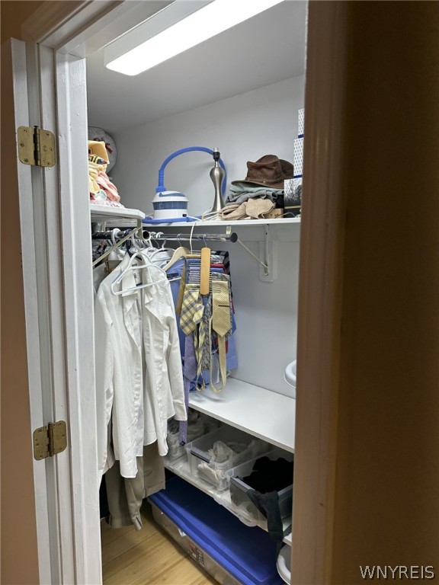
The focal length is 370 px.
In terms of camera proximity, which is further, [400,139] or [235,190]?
[235,190]

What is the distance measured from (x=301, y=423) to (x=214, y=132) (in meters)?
1.95

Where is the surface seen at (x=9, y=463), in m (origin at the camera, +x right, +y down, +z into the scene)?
(-0.61, 0.50, 1.09)

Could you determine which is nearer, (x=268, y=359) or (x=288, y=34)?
(x=288, y=34)

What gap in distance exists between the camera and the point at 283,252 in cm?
184

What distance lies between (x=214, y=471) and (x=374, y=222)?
1.64 metres

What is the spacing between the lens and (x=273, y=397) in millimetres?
1911

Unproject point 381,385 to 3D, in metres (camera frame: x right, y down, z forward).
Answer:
(0.18, 0.10, 0.41)

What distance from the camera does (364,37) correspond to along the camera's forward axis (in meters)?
0.38

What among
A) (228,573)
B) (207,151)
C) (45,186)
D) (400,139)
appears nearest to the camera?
(400,139)

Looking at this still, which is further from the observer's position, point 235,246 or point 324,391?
point 235,246

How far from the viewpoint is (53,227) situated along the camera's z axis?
36.3 inches

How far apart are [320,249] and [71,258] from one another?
74 cm

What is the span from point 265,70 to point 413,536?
1.76m

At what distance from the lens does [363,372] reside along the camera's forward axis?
410 mm

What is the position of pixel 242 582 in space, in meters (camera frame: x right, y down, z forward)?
(0.10, 1.22, 1.57)

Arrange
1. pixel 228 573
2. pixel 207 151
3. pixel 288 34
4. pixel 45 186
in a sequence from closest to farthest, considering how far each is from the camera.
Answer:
pixel 45 186
pixel 288 34
pixel 228 573
pixel 207 151

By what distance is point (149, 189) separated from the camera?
2504mm

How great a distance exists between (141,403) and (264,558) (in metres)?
0.89

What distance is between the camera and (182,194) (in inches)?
81.5

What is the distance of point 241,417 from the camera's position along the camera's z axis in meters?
1.70

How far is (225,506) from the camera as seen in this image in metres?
1.68

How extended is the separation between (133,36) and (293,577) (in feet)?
5.06
